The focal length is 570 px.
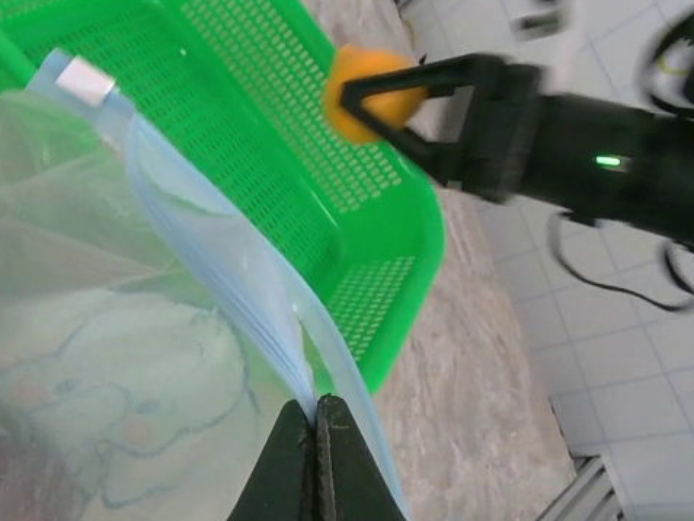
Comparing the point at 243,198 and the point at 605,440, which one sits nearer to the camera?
the point at 243,198

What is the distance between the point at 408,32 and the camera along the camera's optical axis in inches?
35.09

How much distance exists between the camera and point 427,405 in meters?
0.570

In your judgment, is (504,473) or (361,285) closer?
(361,285)

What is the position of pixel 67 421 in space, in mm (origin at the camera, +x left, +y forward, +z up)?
(130, 259, -75)

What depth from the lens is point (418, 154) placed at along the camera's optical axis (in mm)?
285

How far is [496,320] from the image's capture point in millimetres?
720

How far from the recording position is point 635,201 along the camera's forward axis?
10.58 inches

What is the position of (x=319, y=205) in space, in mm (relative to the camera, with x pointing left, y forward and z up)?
(27, 542, 52)

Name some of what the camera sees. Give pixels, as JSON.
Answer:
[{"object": "bag", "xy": [60, 317]}]

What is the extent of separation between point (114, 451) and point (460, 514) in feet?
1.274

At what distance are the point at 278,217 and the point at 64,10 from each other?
0.234 meters

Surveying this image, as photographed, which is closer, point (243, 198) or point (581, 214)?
point (581, 214)

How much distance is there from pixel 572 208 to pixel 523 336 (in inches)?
19.61

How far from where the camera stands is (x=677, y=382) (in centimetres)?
72.3

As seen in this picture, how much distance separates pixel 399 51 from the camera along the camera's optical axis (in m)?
0.784

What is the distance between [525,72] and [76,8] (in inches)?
13.58

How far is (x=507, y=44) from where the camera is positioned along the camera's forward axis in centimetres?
81.1
